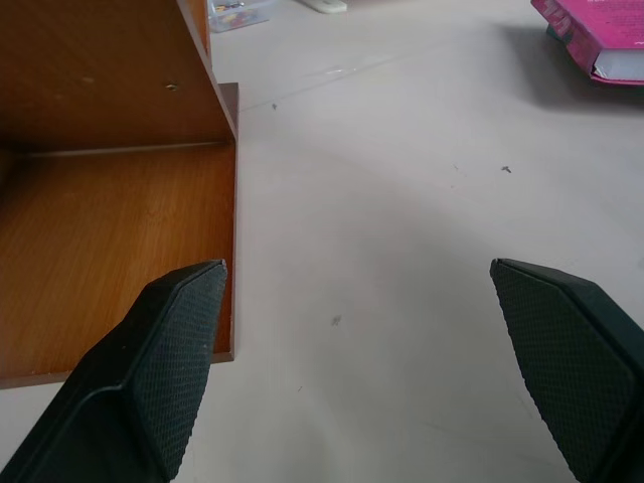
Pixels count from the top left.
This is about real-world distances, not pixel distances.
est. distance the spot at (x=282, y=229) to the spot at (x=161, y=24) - 12.5 cm
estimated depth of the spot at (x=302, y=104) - 36.2 cm
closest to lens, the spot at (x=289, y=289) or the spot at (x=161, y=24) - the spot at (x=161, y=24)
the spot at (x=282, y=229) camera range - 24.7 cm
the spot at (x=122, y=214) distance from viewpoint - 25.1 cm
